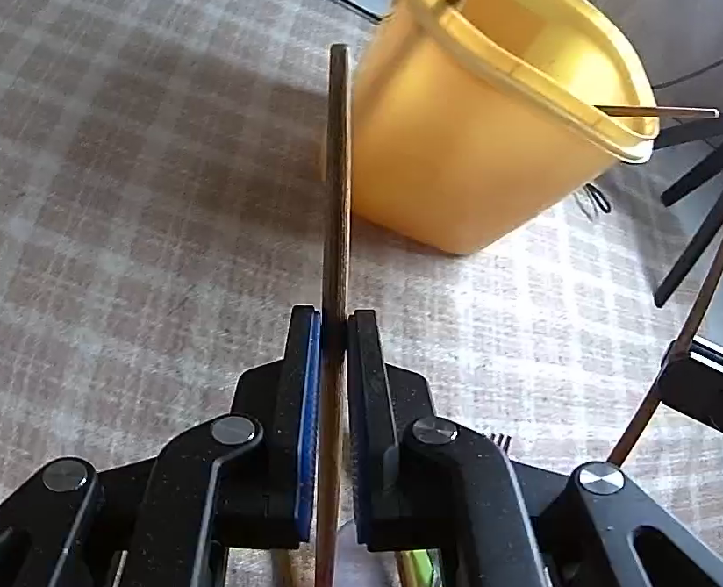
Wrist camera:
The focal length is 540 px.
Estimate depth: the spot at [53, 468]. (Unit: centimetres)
7.1 cm
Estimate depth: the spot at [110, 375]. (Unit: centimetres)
21.1 cm
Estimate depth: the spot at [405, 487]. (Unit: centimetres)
7.9 cm
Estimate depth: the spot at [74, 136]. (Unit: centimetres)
23.7 cm
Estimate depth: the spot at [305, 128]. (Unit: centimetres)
31.1 cm
